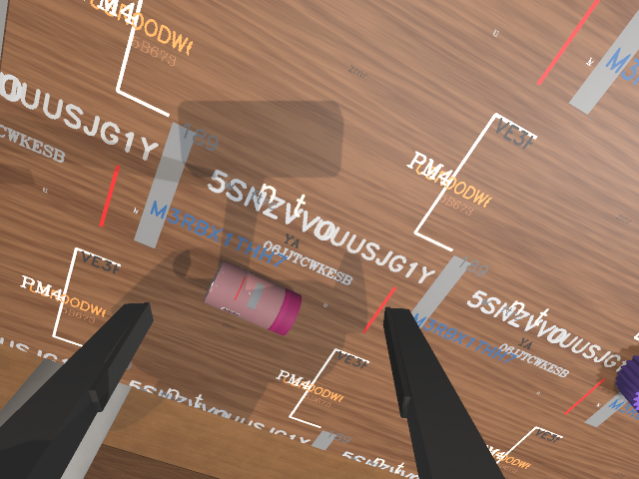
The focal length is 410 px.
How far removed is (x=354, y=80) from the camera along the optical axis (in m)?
0.192

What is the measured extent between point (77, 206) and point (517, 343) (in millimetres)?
280

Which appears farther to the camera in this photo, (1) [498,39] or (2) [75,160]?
(2) [75,160]

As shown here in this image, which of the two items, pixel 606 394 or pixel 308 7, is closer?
pixel 308 7

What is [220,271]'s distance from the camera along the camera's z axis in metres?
0.219

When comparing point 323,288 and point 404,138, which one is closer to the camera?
point 404,138

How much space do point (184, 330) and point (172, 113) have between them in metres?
0.137

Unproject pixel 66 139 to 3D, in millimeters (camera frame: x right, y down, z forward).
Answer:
(-128, -51, 205)

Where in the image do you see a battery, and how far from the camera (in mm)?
(253, 298), 221 mm

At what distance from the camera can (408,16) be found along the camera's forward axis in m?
0.180

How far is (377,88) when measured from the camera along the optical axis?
7.64 inches

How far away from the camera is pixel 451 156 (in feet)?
0.686

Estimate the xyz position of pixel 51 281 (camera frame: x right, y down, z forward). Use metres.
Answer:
(-0.161, 0.026, 0.244)

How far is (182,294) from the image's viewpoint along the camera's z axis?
24.9cm

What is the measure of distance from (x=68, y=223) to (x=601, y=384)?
0.359 metres

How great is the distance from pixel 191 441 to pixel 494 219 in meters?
1.273

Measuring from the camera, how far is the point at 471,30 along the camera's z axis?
0.183 meters

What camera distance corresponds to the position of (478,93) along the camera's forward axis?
19.5 centimetres
